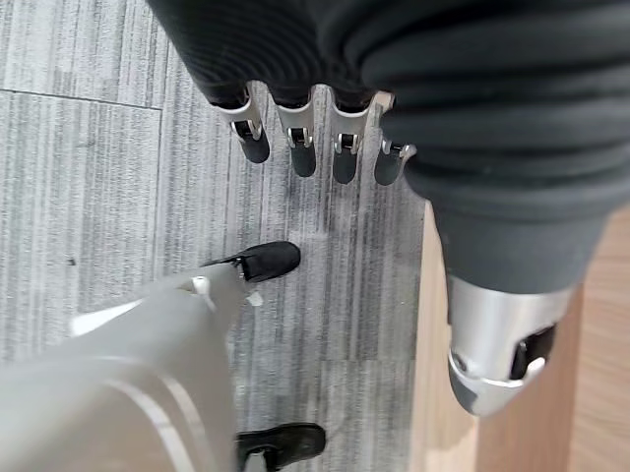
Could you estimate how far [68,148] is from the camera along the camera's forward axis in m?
0.523

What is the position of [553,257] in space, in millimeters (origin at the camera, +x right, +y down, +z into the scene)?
(46, 1, 62)

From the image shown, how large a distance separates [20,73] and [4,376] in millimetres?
670

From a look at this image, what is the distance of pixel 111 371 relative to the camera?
112 millimetres

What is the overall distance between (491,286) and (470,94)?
4.2 centimetres

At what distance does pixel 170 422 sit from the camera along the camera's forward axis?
0.115m

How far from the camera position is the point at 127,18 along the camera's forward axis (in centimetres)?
53.7

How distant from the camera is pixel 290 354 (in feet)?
1.936

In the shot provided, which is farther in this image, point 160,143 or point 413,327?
point 413,327

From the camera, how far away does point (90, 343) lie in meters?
0.135

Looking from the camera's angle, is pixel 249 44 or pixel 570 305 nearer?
pixel 249 44

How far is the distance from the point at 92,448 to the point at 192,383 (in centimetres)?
5.1

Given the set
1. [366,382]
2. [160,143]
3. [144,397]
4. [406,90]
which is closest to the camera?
[406,90]

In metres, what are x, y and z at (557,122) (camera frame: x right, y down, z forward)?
(0.037, -0.021, 0.049)

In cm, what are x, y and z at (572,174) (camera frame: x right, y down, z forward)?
(4.3, -1.4, 5.4)

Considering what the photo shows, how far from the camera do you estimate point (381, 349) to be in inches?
24.72

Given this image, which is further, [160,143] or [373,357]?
[373,357]

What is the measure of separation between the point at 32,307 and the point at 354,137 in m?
0.624

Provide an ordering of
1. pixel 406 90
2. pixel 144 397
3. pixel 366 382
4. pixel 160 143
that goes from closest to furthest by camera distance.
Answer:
pixel 406 90
pixel 144 397
pixel 160 143
pixel 366 382

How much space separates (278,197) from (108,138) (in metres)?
0.301

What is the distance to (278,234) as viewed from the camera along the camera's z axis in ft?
1.910

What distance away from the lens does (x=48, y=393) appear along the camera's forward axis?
0.093 metres

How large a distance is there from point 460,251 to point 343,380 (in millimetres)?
597
